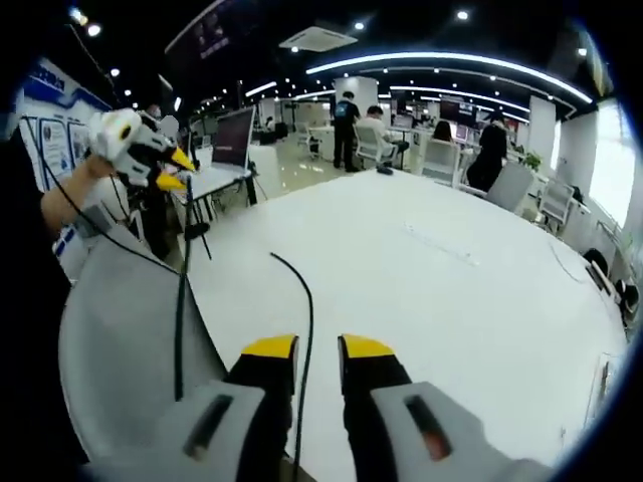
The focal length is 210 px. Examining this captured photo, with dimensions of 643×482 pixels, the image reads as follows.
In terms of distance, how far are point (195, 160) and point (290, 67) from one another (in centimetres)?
511.2

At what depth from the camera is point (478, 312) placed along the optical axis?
0.327m

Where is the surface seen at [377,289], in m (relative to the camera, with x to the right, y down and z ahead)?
(0.115, 0.096, 0.411)

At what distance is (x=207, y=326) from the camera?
339 millimetres

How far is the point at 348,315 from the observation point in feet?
1.195

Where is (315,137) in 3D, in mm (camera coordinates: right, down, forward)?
(-101, -2294, 4218)

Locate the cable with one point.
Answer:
(310,306)

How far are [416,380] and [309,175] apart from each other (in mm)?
3594

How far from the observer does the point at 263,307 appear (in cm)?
38.4

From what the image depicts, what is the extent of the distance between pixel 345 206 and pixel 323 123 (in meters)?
5.500

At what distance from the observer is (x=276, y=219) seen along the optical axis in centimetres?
67.9

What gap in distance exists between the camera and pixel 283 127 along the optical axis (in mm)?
5285

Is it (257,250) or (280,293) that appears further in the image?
(257,250)

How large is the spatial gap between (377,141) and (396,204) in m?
2.180

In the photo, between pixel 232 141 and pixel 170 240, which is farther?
pixel 170 240

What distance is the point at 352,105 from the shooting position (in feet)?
9.888

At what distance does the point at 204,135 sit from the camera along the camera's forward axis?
4.515m

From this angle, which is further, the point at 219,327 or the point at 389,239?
the point at 389,239
